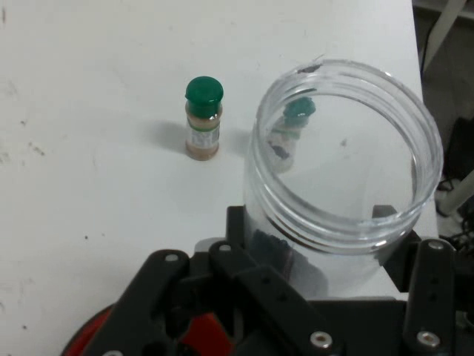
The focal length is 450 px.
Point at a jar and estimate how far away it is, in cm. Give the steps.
Location: (204, 92)
Endpoints: (187, 118), (220, 118)
Size in pixels = 220 - 187 = 33 px
Actual size ≈ 3.3 cm
Distance = focal length * actual size / size in pixels = 450 * 3.3 / 33 = 45.0 cm
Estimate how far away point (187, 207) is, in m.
0.480
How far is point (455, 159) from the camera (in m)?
1.202
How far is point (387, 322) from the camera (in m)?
0.110
